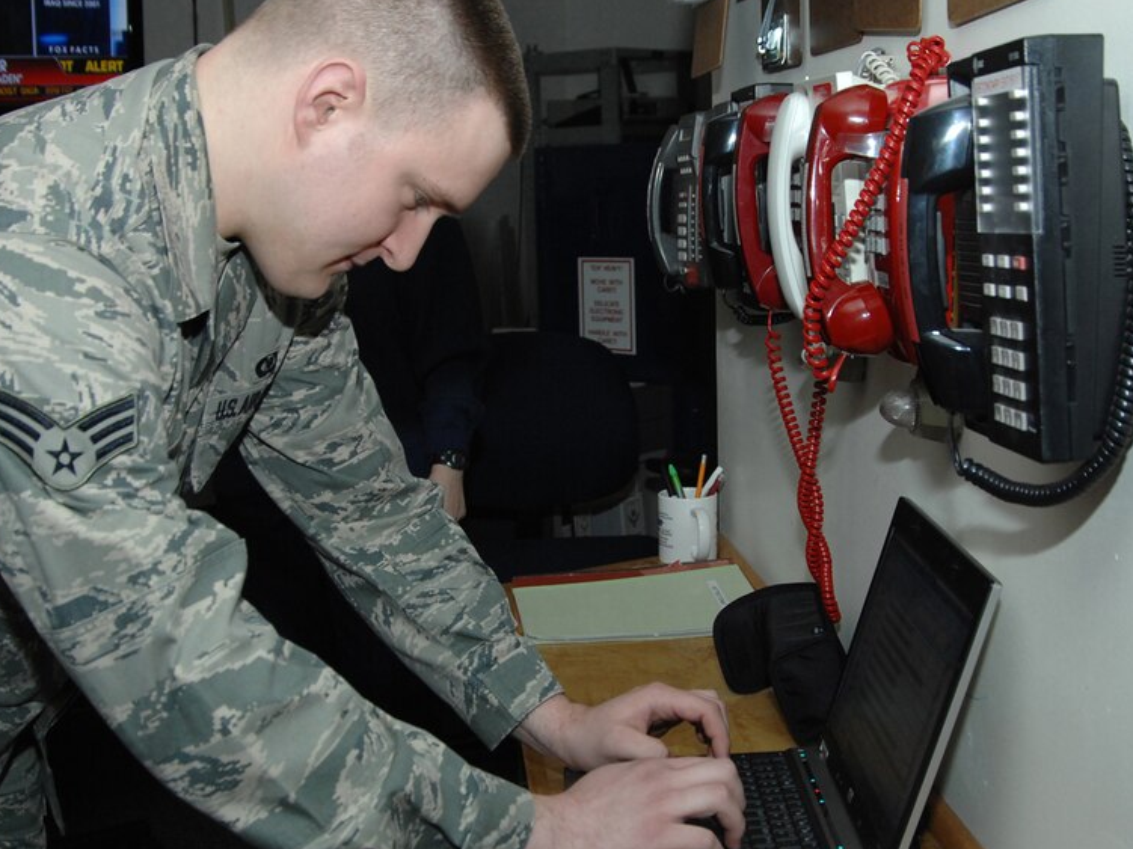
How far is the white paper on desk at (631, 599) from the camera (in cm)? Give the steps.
Endpoints: (515, 611), (752, 590)
Actual size ~ 31.3 cm
Size in the image = sqrt((752 - 515)**2 + (611 - 590)**2) = 238 px
Focal length ~ 1290 px
Depth = focal length * actual size / size in the image = 1290 * 31.3 / 238 = 169.7 cm
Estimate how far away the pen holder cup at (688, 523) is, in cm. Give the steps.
Endpoints: (666, 490), (666, 565)
Actual size ~ 10.7 cm
Size in the image = 565 - 490 = 75 px
Depth = focal length * actual size / size in the image = 1290 * 10.7 / 75 = 184.0 cm
